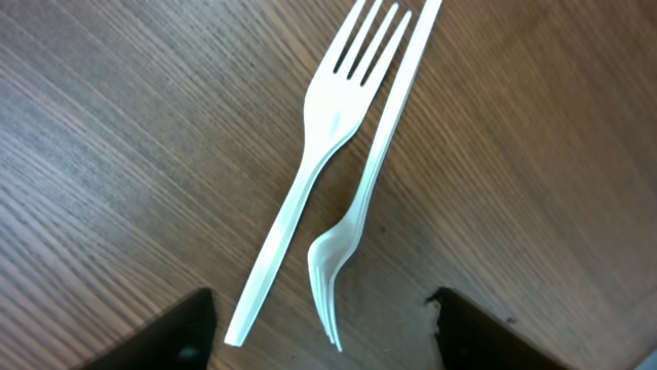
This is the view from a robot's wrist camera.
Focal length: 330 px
I need to move sideways to line up with the white fork at 339,96, and the move is 0.2 inches to the right.
The range from the camera to the white plastic utensil at 334,247 is 6.2 inches.
Along where the gripper points, the separation between its tips and the white fork at 339,96 is 3.0 inches.
The TCP, moving up or down in the tool frame to center on the white fork at 339,96, needs to go 1.7 inches up.
